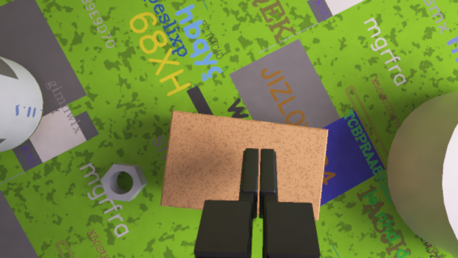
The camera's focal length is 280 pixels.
Is the nut seen at (113, 186) sitting left or right of the fingertips?
Left.

I need to center on the box seen at (219, 158). Shift left or right?
Left.

hand lined up w/ the surface at (224, 77) to within 0.04 metres?
Yes.

How much more must the gripper move forward for its fingers to be level with the nut seen at (113, 186)?
0.015 metres.

Between the surface at (371, 96) and the surface at (160, 161), which lies closer to the gripper fingers?
The surface at (160, 161).

